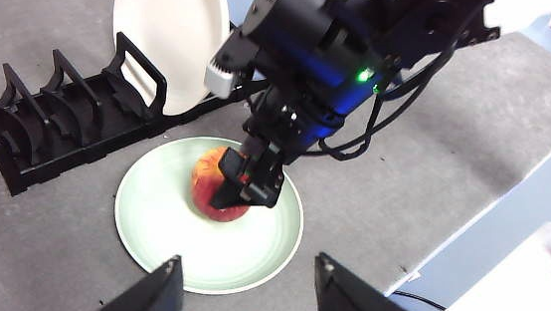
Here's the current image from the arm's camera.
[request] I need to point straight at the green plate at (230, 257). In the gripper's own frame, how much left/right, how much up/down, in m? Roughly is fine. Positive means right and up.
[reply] [-0.02, -0.17]
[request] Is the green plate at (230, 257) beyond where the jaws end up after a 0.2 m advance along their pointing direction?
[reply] yes
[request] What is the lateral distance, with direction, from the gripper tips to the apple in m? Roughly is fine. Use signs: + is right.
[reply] -0.04
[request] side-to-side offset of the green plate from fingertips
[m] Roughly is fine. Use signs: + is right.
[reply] -0.02
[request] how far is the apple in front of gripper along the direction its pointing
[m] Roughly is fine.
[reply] 0.31
